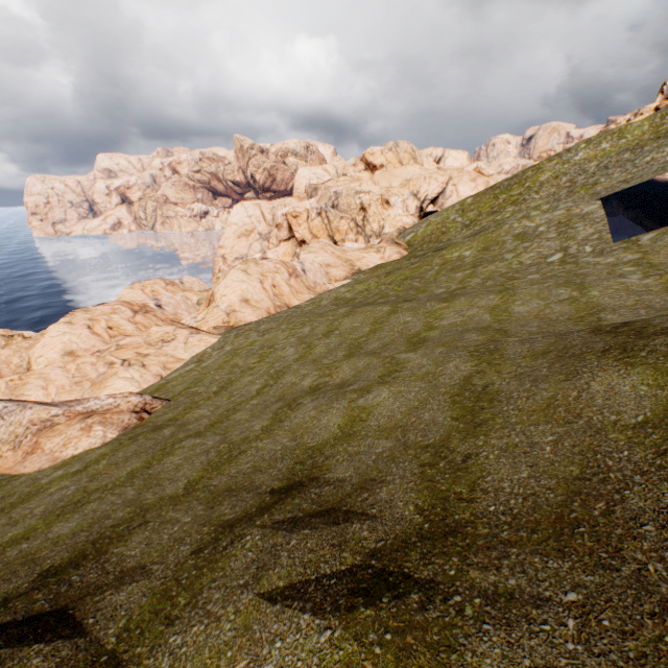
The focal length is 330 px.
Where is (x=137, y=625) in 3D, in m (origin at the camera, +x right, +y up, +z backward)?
(-2.58, -3.82, -4.38)

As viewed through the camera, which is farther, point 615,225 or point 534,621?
point 615,225

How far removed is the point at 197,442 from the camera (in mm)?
11750

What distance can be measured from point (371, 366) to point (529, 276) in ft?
48.0

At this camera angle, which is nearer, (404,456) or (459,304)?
(404,456)

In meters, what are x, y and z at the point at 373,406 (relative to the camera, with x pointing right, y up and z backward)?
(1.18, -2.18, -10.03)

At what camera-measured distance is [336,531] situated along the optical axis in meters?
4.88

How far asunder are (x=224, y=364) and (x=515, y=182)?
196ft

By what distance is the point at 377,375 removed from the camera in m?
12.2

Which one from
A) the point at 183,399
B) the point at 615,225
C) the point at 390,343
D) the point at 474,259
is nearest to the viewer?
the point at 390,343

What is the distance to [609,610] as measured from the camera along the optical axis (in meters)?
2.88

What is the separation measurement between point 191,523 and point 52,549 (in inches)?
129

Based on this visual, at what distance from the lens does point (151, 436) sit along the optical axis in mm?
13516

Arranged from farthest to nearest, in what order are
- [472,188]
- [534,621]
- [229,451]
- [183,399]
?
[472,188] > [183,399] > [229,451] > [534,621]

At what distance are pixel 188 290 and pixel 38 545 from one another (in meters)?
55.2

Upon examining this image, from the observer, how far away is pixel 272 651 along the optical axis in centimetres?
324

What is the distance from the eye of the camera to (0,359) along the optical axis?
36.5 meters

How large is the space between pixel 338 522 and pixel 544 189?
199 ft

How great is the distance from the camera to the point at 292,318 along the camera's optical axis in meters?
26.7

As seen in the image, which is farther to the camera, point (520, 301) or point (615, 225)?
point (615, 225)

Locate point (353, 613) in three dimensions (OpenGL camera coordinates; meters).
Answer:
(0.19, -2.80, -3.36)

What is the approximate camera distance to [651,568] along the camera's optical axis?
10.1 feet

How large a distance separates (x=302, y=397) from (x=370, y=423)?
4.45 meters
